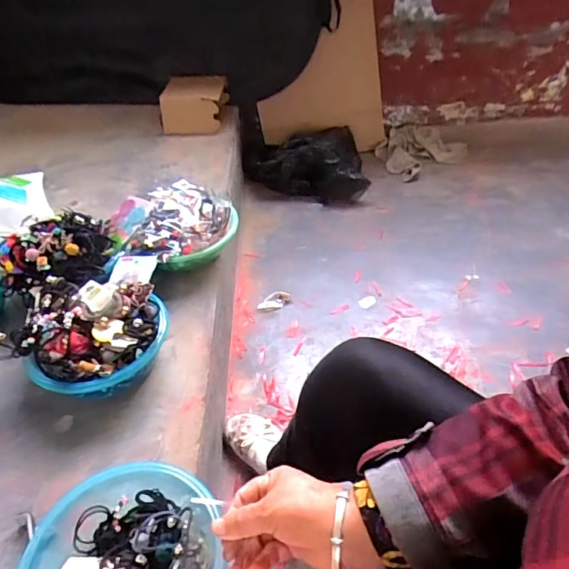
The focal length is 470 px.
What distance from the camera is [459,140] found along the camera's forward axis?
1754 mm

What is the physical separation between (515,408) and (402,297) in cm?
83.8

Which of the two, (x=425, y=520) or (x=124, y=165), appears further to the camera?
(x=124, y=165)

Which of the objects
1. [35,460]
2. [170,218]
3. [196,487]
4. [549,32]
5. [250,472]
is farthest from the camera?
[549,32]

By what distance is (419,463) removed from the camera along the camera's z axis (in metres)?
0.358

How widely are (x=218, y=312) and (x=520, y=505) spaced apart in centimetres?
69.2

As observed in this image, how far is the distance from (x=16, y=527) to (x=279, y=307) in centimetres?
70.8

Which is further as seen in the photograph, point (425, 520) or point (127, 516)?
point (127, 516)

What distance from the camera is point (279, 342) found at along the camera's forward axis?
43.63 inches

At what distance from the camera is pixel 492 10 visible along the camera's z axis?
1.589m

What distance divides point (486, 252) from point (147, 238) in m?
0.904

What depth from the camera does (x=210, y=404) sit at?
0.776m

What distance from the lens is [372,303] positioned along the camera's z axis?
118.1cm

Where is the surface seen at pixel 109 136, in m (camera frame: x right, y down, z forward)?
(-0.580, -0.490, 1.555)

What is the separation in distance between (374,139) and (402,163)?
0.392m

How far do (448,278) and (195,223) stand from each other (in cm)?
67.3

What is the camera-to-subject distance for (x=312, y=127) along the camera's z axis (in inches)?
70.88

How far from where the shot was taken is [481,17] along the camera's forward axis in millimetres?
1609

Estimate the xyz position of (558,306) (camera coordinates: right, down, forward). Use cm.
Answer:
(65.9, 5.2, 113.4)

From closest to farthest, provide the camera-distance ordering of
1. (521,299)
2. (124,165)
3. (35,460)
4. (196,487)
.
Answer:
(196,487) < (35,460) < (521,299) < (124,165)

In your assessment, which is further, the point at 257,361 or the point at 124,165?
the point at 124,165

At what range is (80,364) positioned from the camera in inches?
27.97

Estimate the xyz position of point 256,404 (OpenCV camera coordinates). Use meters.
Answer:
(-0.058, 0.246, 0.968)
